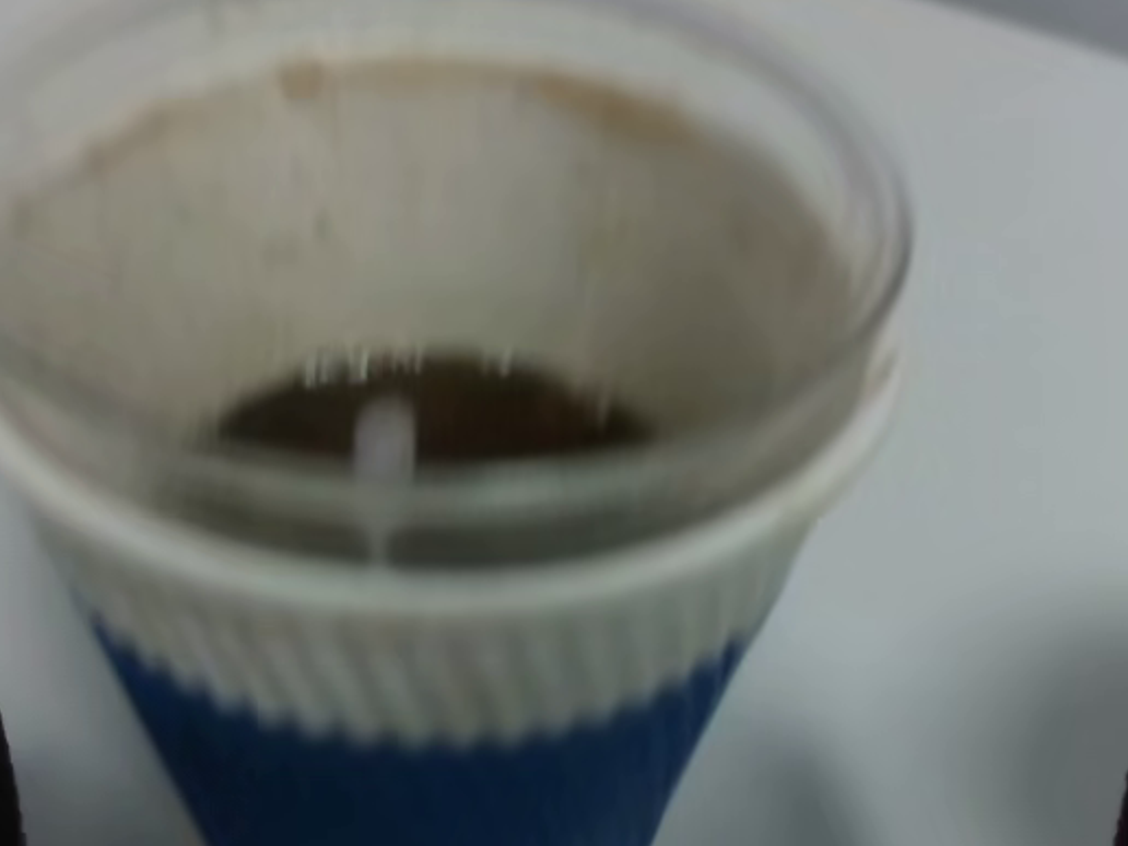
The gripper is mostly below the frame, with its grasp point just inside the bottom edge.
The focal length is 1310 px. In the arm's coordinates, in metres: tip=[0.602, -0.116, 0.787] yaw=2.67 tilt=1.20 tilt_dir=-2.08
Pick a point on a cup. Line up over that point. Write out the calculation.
Cup: pixel (423, 696)
Spot straight below the gripper: (583, 828)
Gap right in the picture ≈ -0.016 m
Gap up in the picture ≈ -0.005 m (measured in the arm's xy plane; from this camera angle, the point appears above the landing spot)
Picture right, in the arm's axes = (cos(yaw), sin(yaw)) = (cos(2.67), sin(2.67)) = (-0.891, 0.454)
Picture up, in the arm's axes = (-sin(yaw), cos(yaw)) = (-0.454, -0.891)
Move = gap right · picture right + gap up · picture up = -0.016 · (-0.891, 0.454) + (-0.005) · (-0.454, -0.891) = (0.017, -0.003) m
Target = tip + move = (0.602, -0.116) + (0.017, -0.003) = (0.619, -0.119) m
Length of the move = √(0.017² + (-0.003)²) = 0.017 m
Lined up before the move (within 0.02 m)? 0.017 < 0.02, so yes
